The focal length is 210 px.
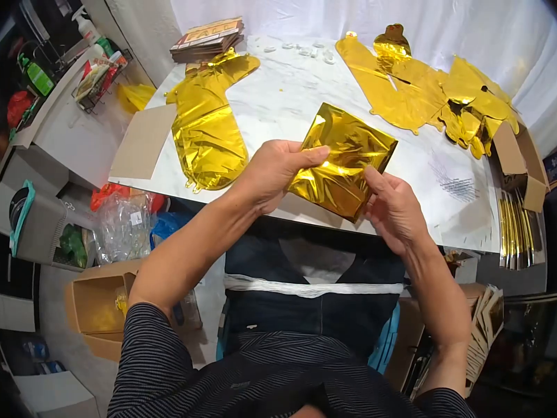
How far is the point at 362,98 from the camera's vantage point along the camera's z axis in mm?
418

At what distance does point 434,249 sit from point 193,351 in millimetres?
964

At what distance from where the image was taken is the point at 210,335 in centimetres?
81.6

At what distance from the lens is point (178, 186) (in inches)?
15.06

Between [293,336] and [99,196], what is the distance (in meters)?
1.02

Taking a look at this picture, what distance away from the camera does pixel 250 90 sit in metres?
0.45

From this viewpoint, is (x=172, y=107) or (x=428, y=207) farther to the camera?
(x=172, y=107)

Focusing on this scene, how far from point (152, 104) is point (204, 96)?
0.573 feet

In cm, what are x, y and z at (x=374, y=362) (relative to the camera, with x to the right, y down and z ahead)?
(30.2, 49.3, 50.2)

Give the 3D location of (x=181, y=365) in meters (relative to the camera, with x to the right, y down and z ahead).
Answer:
(-0.113, 0.183, 0.180)

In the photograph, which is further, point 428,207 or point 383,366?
point 383,366

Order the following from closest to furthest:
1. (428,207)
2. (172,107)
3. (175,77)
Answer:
(428,207), (172,107), (175,77)

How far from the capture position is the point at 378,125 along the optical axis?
1.287 feet

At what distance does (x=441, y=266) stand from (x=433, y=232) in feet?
0.34

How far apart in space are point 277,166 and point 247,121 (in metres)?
0.22

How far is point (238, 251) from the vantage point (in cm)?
52.9

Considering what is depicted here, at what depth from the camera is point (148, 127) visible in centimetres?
44.0

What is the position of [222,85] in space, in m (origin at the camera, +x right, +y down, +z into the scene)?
(-0.143, -0.308, 0.462)

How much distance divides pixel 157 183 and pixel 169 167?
4.1 cm

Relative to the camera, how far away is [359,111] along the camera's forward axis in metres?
0.41

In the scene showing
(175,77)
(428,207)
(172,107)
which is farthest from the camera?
(175,77)

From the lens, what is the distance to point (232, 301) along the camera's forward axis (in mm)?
501

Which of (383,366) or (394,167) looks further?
(383,366)
